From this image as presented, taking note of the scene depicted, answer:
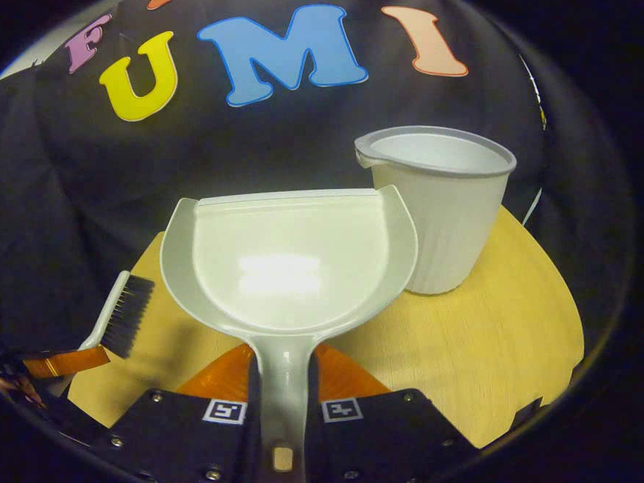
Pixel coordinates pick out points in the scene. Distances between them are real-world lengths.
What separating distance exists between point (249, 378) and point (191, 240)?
124 millimetres

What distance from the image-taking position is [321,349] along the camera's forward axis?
0.124m

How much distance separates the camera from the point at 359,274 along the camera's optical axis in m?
0.164

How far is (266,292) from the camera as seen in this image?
0.155 m

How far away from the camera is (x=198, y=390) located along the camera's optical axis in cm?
7.3

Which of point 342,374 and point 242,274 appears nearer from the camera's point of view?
point 342,374

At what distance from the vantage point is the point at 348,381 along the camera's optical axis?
0.308ft

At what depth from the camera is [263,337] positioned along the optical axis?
116 millimetres

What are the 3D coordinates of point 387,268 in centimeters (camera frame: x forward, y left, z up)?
(16.4, -4.8, -2.2)

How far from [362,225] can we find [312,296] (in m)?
0.070

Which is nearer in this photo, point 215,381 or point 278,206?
point 215,381

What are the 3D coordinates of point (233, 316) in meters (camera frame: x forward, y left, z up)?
(0.146, 0.060, -0.060)

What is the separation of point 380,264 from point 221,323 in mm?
118

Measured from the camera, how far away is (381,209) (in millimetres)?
179

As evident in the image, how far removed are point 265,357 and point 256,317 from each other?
0.152 ft

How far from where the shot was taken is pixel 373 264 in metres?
0.167

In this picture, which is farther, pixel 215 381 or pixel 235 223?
pixel 235 223

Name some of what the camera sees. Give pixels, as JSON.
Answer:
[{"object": "garbage bin", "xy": [443, 206]}]
